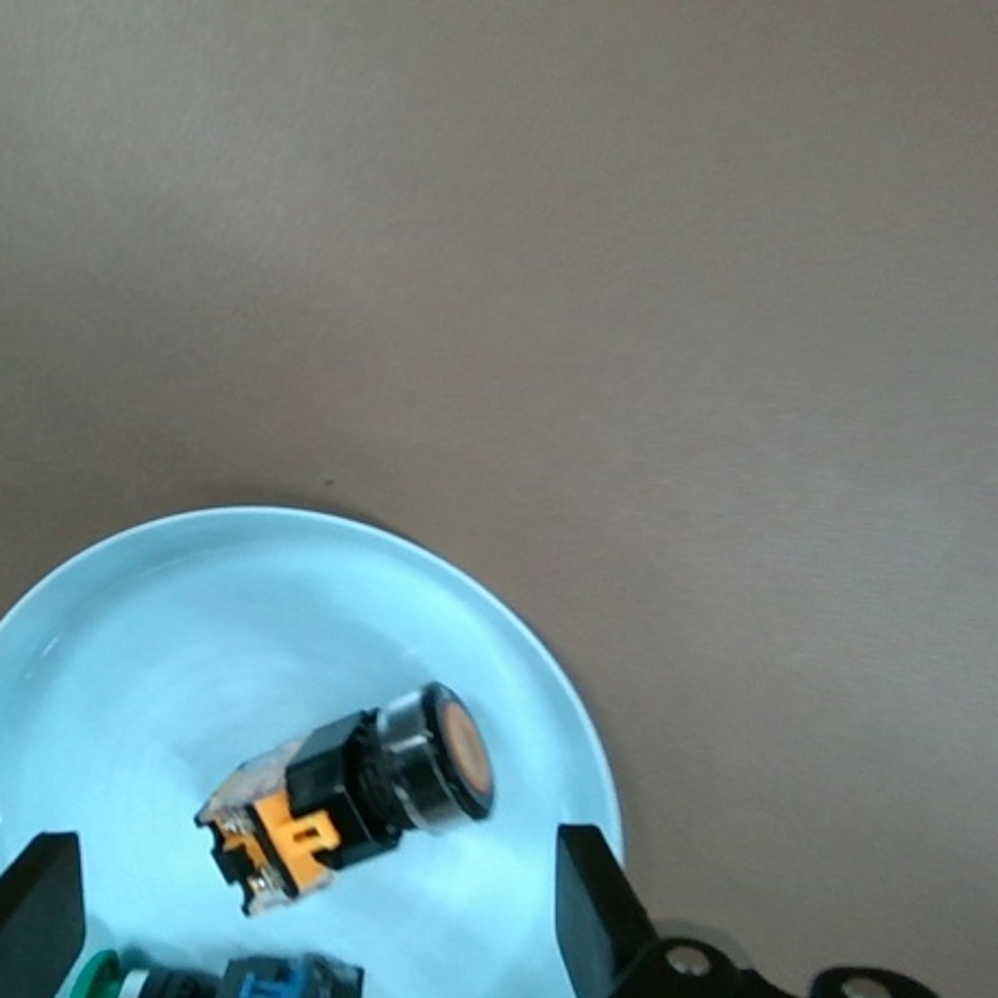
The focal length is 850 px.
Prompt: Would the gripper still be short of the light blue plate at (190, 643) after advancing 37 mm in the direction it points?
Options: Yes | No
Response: Yes

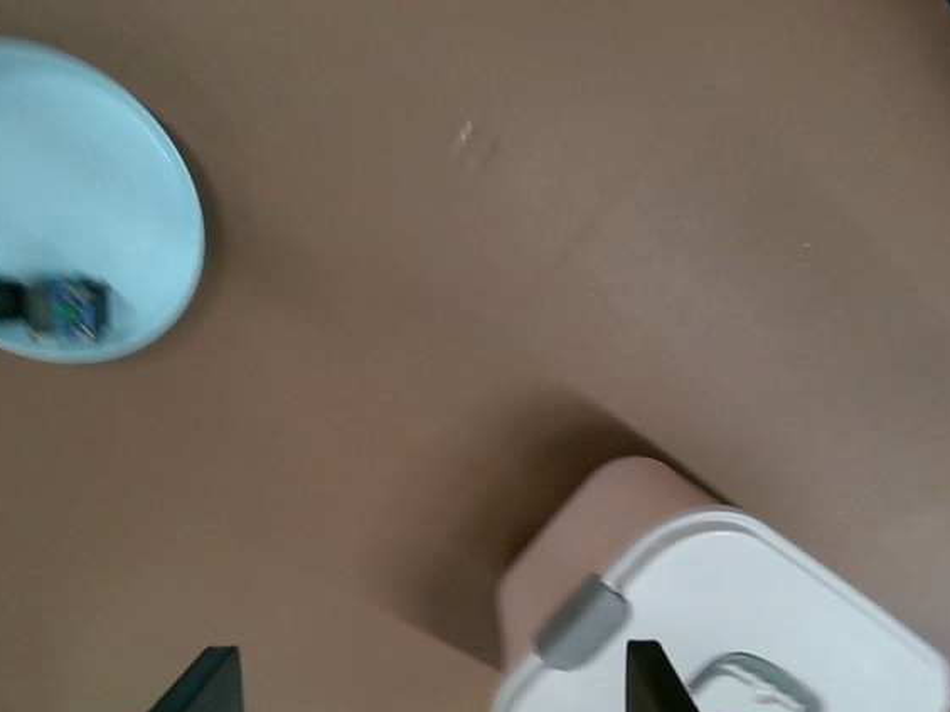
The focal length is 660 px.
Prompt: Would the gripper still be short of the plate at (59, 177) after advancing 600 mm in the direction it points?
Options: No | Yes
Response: No

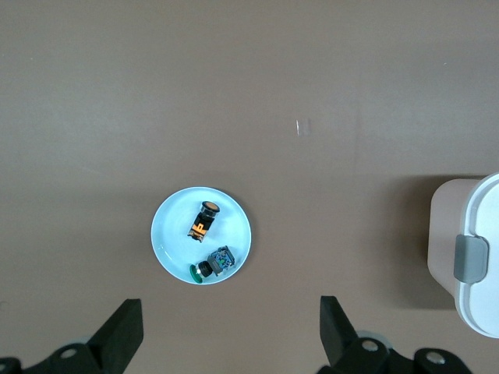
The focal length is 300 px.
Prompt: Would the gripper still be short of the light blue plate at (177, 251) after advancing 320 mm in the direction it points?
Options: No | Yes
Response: Yes

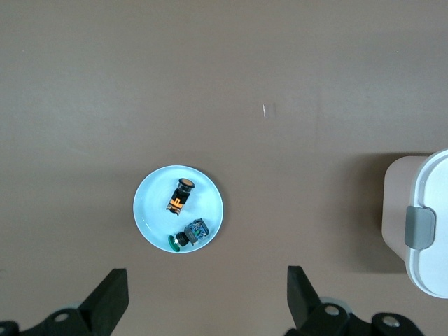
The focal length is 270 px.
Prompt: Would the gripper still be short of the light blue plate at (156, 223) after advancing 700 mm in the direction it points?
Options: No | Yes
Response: No

